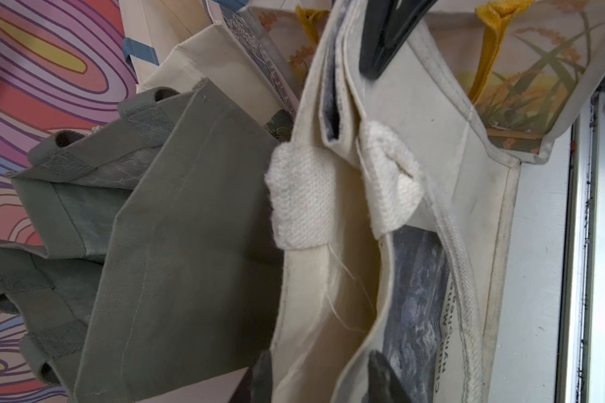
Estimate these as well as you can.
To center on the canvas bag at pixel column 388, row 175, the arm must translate right.
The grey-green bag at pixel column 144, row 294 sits 159 millimetres from the gripper's fingertips.
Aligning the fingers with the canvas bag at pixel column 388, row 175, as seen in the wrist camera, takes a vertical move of 50 millimetres up.
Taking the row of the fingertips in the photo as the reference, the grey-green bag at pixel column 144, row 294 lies above it.
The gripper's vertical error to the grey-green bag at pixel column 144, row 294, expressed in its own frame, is 58 millimetres down.
